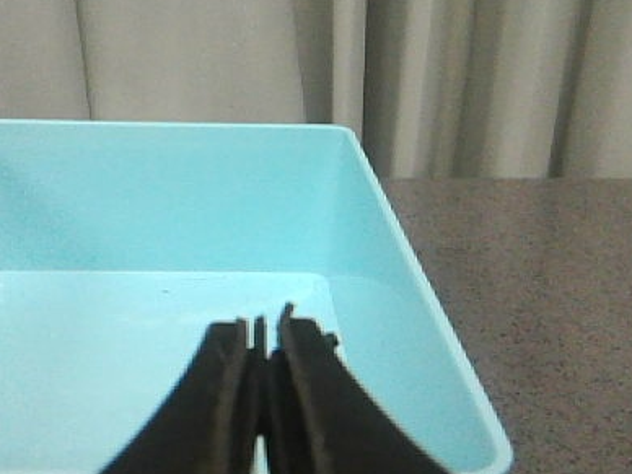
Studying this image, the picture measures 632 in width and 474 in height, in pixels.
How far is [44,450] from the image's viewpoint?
0.353 meters

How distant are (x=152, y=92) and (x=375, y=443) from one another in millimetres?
612

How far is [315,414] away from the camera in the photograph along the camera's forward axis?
91 mm

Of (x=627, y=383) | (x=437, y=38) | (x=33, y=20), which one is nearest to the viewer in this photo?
(x=627, y=383)

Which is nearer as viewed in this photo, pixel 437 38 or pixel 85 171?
pixel 85 171

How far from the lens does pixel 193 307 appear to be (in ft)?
1.562

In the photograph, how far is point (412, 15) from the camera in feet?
2.221

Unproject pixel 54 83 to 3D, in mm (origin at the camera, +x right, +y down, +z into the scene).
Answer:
(-215, -125, 638)

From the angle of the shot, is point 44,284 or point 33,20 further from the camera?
point 33,20

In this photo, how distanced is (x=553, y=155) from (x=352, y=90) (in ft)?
0.708

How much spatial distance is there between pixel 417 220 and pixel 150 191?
22.7cm

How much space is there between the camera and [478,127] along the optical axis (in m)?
0.746

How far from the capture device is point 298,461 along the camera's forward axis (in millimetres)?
92

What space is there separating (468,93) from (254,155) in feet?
1.043

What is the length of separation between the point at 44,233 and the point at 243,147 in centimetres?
13.7

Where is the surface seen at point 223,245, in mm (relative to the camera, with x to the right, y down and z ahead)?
(-59, 5, 510)

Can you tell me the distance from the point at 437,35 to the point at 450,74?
4.9 centimetres

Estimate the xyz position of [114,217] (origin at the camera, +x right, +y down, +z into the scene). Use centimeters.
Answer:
(-12.6, -1.2, 49.5)

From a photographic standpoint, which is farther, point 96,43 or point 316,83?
point 316,83

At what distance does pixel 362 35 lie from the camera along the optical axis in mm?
670

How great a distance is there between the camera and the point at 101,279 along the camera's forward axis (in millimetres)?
501

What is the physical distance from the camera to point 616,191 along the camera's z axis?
708mm

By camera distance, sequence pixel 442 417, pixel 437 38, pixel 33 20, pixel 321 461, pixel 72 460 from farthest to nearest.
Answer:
1. pixel 437 38
2. pixel 33 20
3. pixel 72 460
4. pixel 442 417
5. pixel 321 461
